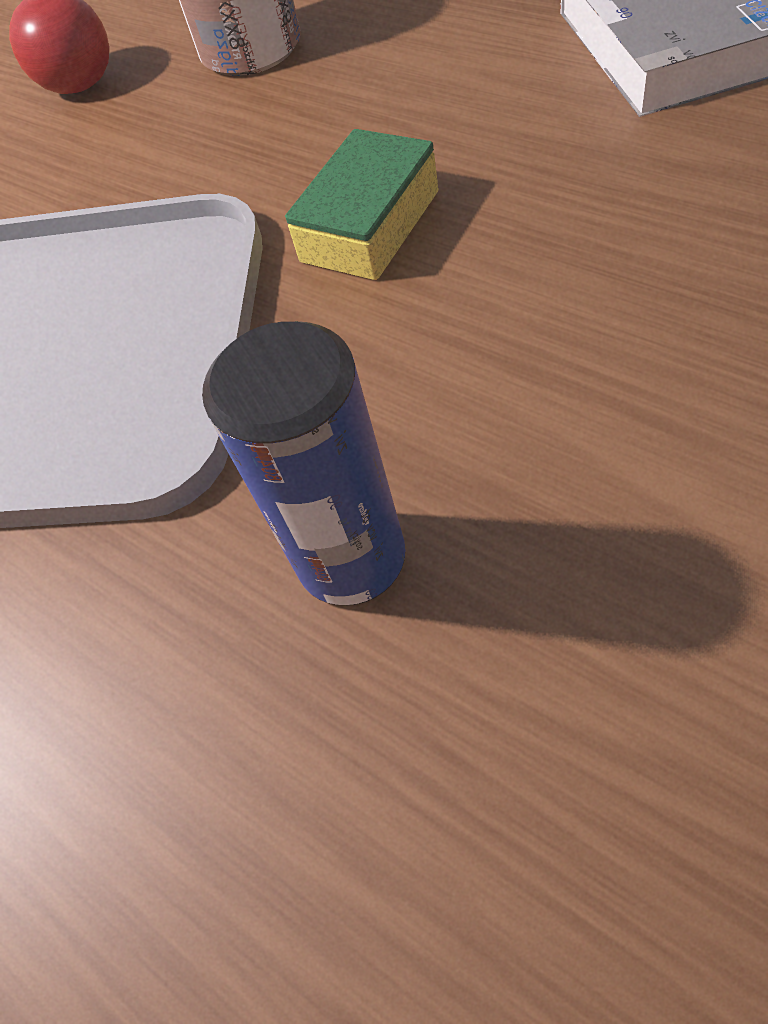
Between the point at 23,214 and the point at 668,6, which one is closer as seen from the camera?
the point at 668,6

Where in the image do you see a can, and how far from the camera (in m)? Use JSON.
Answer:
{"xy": [309, 456], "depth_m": 0.259}

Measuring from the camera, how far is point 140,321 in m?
0.481

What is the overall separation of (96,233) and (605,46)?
0.373m

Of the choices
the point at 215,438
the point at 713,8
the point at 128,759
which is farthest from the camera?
the point at 713,8

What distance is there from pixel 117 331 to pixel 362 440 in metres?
0.270

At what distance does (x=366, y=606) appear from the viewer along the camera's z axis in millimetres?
358

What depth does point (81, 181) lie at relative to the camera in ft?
1.893

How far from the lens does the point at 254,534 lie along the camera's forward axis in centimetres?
38.9

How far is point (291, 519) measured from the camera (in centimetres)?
29.2

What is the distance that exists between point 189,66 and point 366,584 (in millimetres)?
519

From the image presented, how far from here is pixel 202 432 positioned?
42.5 cm

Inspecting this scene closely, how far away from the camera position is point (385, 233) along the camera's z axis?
18.03 inches

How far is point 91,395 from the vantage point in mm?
454

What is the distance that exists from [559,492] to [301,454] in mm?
161

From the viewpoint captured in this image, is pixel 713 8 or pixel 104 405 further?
pixel 713 8

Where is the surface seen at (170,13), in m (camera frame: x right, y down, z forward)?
(-0.190, -0.444, 0.693)

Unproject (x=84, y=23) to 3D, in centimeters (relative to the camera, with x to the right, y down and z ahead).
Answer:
(-23.1, -37.6, 60.0)
